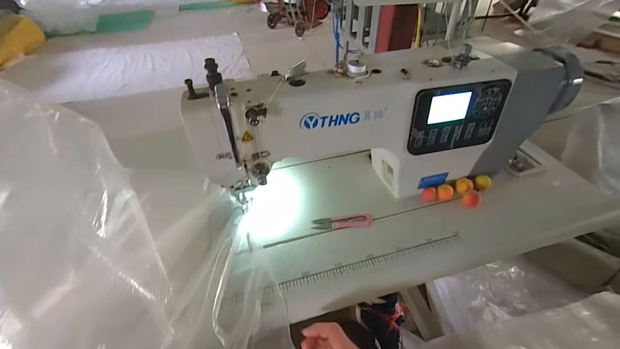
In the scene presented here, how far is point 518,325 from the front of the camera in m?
0.655

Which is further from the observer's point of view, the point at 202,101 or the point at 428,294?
the point at 428,294

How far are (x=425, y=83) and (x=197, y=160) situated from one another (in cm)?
31.8

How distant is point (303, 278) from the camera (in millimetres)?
417

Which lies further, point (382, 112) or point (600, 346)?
point (600, 346)

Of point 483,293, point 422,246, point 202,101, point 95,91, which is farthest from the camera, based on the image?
point 95,91

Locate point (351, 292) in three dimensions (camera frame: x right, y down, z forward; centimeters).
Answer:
(6.1, 17.2, 41.9)

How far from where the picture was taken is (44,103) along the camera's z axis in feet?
1.088

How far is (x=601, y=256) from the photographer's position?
805 millimetres

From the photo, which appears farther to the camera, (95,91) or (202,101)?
(95,91)

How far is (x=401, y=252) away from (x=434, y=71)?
10.52 inches

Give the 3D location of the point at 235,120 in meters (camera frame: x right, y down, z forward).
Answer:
(-0.092, -0.067, 0.356)

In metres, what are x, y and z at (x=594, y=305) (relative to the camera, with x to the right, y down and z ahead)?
(0.676, 0.311, 0.682)

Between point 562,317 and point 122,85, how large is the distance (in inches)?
116.02

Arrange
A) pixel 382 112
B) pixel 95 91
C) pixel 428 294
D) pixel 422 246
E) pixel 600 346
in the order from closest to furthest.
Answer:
pixel 382 112 < pixel 422 246 < pixel 600 346 < pixel 428 294 < pixel 95 91

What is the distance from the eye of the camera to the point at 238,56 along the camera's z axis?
2.628 meters

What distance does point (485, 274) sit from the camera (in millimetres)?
855

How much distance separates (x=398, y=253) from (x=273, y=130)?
0.263 meters

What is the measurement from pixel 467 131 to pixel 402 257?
21.5cm

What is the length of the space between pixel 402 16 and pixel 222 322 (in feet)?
3.255

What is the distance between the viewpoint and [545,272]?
90.2 cm

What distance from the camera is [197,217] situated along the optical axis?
0.489 meters

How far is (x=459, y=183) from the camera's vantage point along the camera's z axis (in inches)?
20.46
